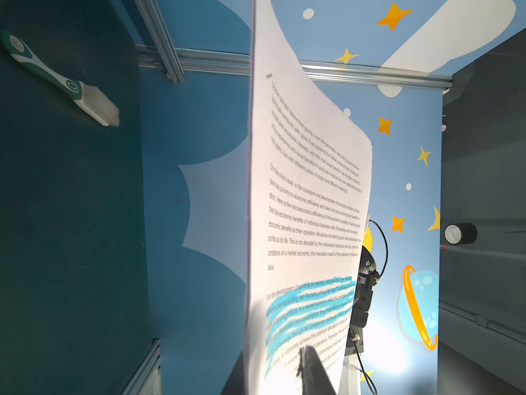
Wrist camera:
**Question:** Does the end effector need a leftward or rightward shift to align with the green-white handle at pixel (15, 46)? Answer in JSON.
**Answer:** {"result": "left"}

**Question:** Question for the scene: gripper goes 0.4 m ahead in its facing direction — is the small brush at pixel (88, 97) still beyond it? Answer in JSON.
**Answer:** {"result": false}

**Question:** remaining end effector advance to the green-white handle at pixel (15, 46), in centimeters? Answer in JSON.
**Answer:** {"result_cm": 22.2}

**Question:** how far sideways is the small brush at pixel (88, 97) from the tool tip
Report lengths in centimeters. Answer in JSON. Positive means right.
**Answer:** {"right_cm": -27.2}

